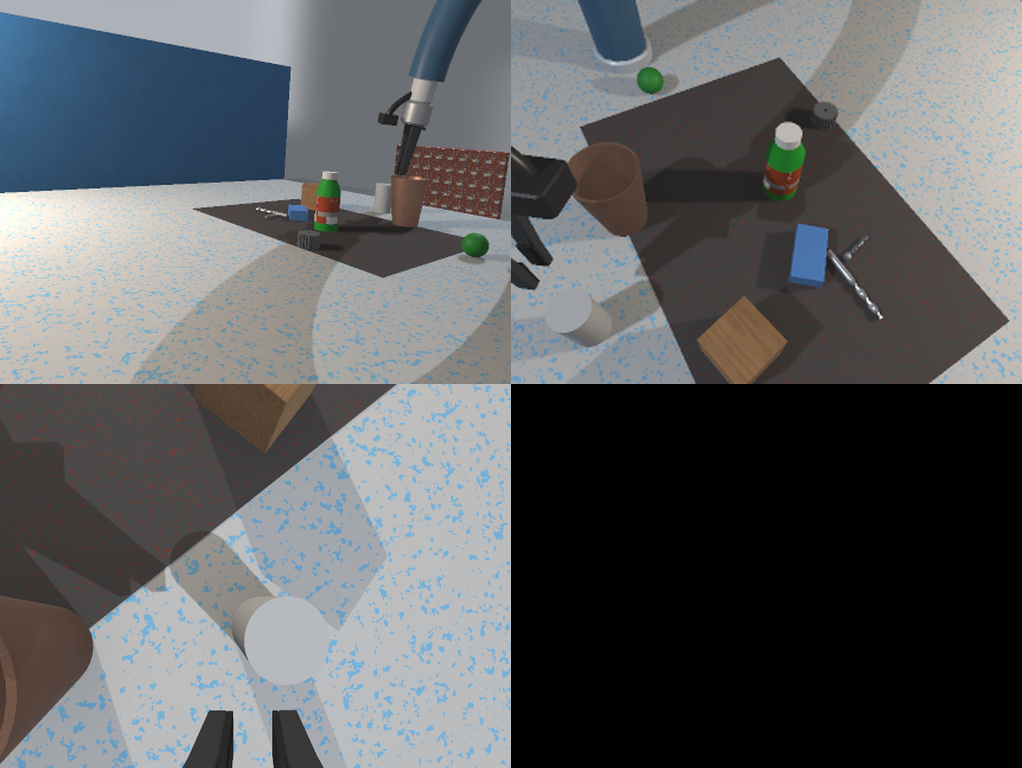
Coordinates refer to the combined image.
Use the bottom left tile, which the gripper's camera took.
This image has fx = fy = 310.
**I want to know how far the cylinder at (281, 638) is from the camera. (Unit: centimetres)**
Around 14.7cm.

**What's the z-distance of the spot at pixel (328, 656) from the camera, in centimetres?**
Around 22.3cm.

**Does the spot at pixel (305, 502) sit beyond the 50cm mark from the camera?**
Nope.

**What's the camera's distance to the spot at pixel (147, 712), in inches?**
Around 7.9in.

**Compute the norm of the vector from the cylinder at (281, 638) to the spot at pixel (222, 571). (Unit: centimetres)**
Around 8.3cm.

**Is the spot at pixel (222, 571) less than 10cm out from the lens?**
Nope.

